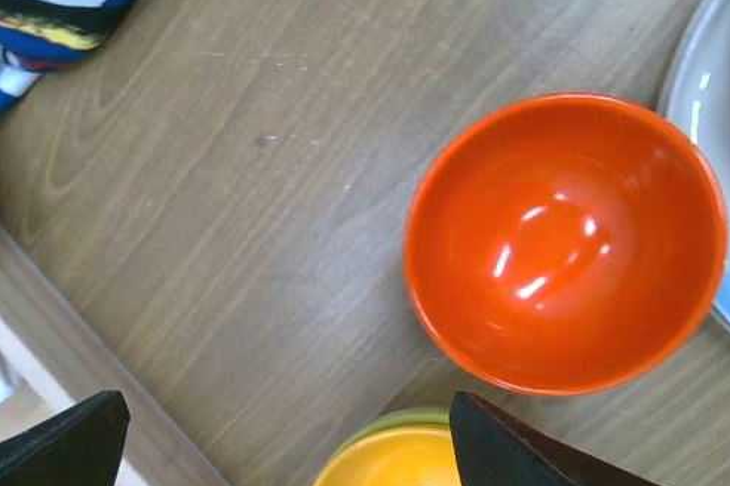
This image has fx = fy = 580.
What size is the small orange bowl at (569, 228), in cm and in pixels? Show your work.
Real size ~ 10.9 cm
Edges: (566, 94), (566, 394)
Apparent size = 394 - 94 = 300 px
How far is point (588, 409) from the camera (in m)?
0.277
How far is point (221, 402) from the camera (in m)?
0.339
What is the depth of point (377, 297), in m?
0.297
